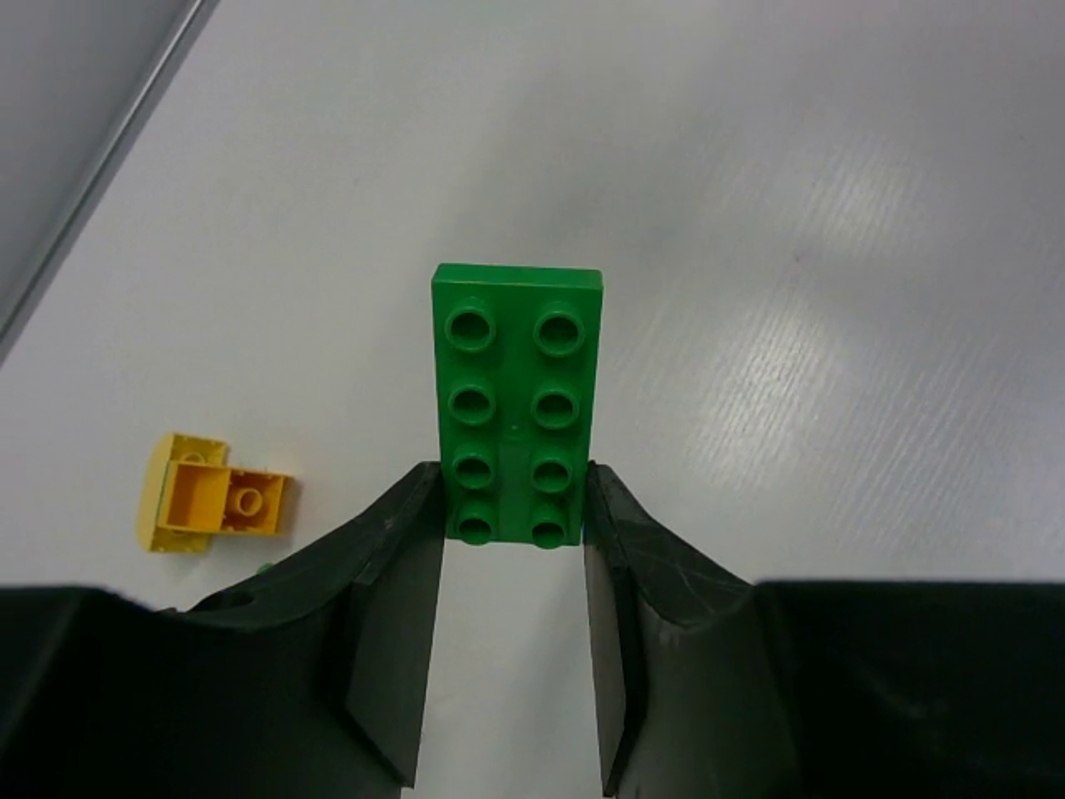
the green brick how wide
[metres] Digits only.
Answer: 0.030
